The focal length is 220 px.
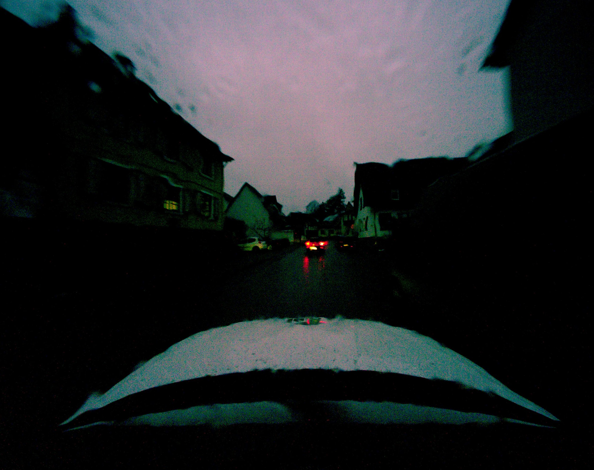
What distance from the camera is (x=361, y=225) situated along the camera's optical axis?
29248 mm

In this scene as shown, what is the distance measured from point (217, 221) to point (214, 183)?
2698 mm

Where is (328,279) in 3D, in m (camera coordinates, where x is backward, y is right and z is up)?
(-7.89, 0.95, -1.59)

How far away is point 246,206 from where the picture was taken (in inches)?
1353

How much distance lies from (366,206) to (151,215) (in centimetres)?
2086

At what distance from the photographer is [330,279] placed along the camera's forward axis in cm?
773

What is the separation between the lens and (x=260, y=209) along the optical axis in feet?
112

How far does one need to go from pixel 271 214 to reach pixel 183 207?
21455mm

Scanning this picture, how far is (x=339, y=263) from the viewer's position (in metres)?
12.5

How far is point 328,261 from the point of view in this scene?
1296cm

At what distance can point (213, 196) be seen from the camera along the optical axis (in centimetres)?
1581

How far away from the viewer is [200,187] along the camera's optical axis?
14.5 m

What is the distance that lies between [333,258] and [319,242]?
13.7ft

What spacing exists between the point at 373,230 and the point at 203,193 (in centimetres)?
1644

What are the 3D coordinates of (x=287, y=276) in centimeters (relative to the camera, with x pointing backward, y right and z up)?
(-831, -53, -159)

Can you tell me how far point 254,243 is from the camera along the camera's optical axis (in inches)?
828

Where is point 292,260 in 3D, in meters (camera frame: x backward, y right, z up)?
(-13.71, -0.55, -1.61)

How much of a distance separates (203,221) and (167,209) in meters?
3.12
